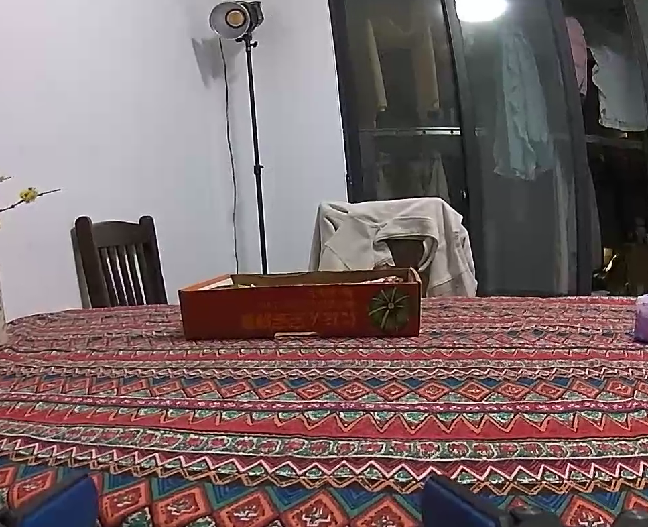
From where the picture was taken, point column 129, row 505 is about 23.6 cm away.
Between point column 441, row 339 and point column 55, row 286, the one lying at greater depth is point column 55, row 286.
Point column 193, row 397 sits 42.5 cm from the camera.
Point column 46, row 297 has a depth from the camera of 105.3 cm.
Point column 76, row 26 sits 121.5 cm from the camera.
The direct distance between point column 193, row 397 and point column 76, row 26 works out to 129.1 cm.
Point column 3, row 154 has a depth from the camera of 92.9 cm.
